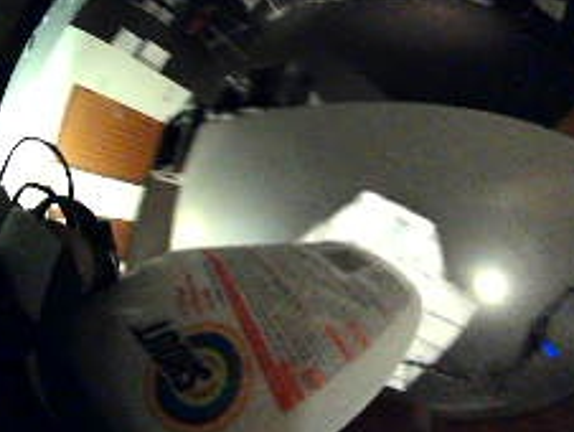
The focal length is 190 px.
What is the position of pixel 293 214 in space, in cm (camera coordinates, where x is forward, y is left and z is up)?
(44.4, -1.5, 0.3)

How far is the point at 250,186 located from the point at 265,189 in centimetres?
5.9

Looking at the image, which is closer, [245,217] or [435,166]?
[435,166]

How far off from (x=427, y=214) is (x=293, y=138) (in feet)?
1.156

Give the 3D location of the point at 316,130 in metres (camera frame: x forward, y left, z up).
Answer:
(0.429, -0.069, 0.202)

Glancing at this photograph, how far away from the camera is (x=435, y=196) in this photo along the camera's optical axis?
28.5cm

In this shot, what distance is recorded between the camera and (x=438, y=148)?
28.0cm

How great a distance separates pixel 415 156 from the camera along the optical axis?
30.6 centimetres

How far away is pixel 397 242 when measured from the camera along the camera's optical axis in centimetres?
30.7

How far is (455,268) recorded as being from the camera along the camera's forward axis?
10.03 inches

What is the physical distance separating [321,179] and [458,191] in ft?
0.910

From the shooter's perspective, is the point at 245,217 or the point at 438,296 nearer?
the point at 438,296

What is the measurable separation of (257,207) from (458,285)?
1.576 ft

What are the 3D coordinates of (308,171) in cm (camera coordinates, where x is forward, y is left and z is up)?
(43.2, -4.9, 10.2)

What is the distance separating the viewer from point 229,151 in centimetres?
61.2

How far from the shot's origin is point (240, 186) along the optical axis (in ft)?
1.837

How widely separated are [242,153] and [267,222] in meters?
0.243

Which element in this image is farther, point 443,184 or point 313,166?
point 313,166

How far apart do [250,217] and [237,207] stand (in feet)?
0.206

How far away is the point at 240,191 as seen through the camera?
557mm

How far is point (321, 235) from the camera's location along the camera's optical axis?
0.376m
